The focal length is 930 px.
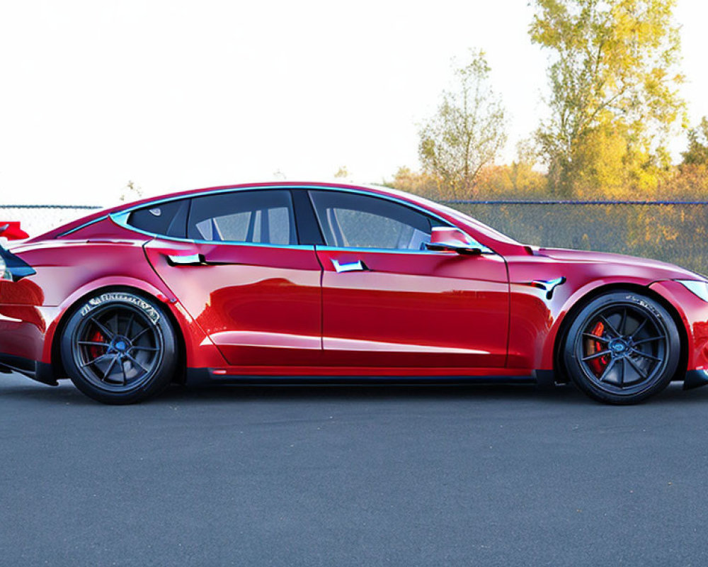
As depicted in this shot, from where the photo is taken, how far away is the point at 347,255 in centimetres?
619

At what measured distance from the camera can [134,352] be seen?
623 cm

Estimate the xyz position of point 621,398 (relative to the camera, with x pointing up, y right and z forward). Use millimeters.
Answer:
(-771, 1796, 6207)

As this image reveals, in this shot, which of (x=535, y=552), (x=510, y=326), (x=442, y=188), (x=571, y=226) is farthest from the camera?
(x=442, y=188)

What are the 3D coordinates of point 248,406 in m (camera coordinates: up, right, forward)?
(-0.83, -0.72, 6.29)

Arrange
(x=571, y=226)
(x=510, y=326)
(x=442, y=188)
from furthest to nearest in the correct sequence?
(x=442, y=188) > (x=571, y=226) > (x=510, y=326)

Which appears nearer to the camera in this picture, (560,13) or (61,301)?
(61,301)

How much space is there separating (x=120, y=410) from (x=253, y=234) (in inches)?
57.3

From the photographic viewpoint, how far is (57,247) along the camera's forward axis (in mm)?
6293

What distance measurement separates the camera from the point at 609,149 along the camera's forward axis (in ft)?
155

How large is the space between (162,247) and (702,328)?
12.0 ft

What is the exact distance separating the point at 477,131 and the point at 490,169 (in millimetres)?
2163

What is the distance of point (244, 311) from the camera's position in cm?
614

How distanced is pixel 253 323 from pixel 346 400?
0.89 metres

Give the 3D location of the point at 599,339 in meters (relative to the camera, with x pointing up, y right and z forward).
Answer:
(-0.38, 1.65, 6.21)

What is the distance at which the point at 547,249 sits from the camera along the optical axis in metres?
6.45

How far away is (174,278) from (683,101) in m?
48.8

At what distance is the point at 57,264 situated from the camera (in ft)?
20.5

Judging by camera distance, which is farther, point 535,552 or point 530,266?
point 530,266

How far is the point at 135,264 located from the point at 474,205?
1028 centimetres

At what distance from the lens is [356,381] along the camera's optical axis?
624cm

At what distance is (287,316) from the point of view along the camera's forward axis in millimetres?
6125

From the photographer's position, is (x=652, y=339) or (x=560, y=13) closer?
(x=652, y=339)
